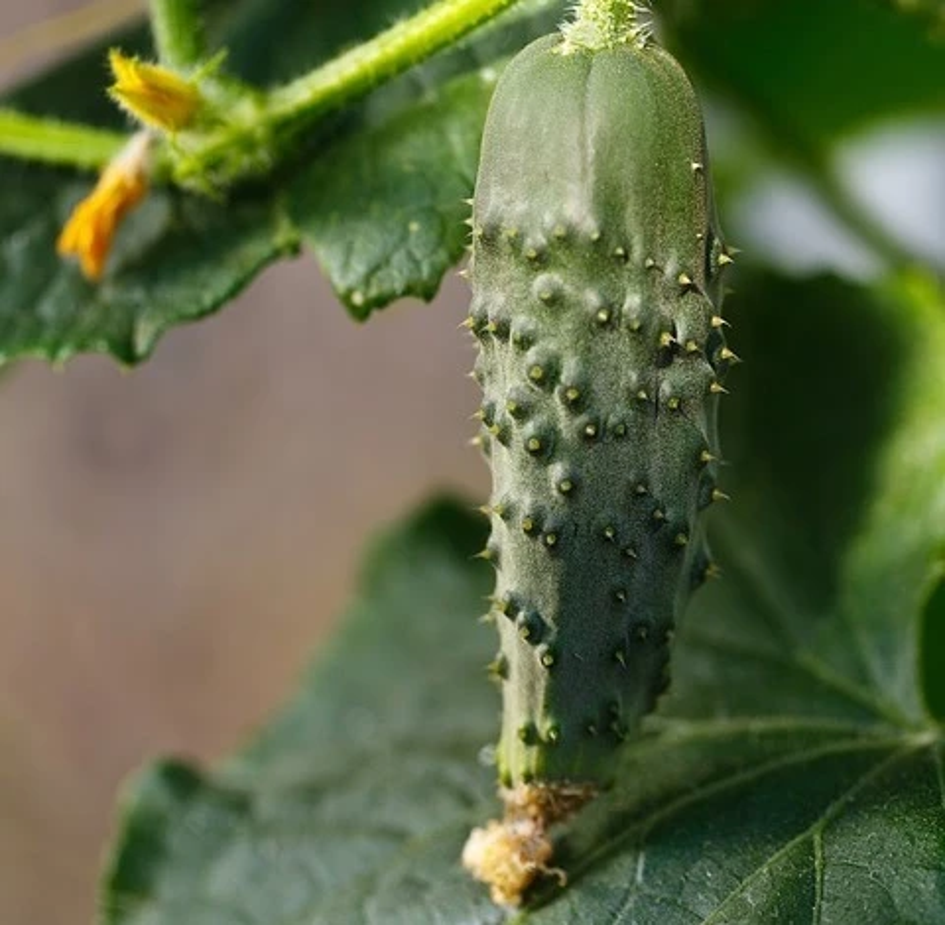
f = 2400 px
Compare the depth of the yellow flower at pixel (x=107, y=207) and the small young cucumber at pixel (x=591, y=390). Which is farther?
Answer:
the yellow flower
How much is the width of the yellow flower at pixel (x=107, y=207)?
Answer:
approximately 0.5 centimetres
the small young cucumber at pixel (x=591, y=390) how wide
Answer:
approximately 2.5 centimetres
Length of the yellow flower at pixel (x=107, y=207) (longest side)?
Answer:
approximately 1.8 centimetres
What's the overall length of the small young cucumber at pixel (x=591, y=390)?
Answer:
approximately 7.7 centimetres
